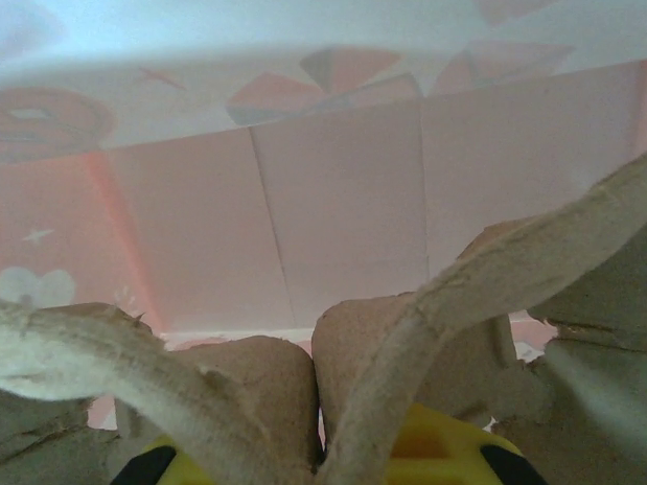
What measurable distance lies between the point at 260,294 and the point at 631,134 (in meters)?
0.160

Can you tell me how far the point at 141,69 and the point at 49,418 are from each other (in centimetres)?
12.9

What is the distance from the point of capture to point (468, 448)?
6.1cm

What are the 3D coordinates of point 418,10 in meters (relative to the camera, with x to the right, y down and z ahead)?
(0.032, -0.078, 0.138)

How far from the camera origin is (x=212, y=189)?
17.8 cm

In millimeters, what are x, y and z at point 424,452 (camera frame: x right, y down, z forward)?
(16, 32, 63)

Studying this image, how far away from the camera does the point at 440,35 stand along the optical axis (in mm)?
140

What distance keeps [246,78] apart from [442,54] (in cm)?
7.2

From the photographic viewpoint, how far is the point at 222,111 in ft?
0.533

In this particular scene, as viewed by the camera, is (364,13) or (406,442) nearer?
(406,442)

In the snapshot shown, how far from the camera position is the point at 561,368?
3.79 inches

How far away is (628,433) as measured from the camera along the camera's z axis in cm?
8.8

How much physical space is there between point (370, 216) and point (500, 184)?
0.051 metres

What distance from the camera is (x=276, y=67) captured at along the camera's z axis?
0.151 metres

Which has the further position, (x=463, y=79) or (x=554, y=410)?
(x=463, y=79)

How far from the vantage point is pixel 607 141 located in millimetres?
147

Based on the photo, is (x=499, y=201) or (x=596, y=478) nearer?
(x=596, y=478)
